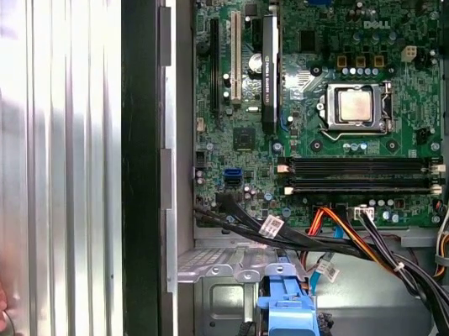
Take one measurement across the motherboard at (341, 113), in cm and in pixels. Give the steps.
Actual size ≈ 24.4 cm
Edge pixels: (196, 113), (441, 113)
Apparent size = 441 − 196 = 245 px
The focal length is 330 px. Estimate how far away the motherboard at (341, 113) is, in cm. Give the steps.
Depth = focal length × actual size / apparent size = 330 × 24.4 / 245 = 32.9 cm
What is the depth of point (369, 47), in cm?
32.8
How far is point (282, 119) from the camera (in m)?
0.326
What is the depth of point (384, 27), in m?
0.328
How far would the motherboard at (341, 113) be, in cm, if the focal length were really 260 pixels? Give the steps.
Depth = focal length × actual size / apparent size = 260 × 24.4 / 245 = 25.9 cm
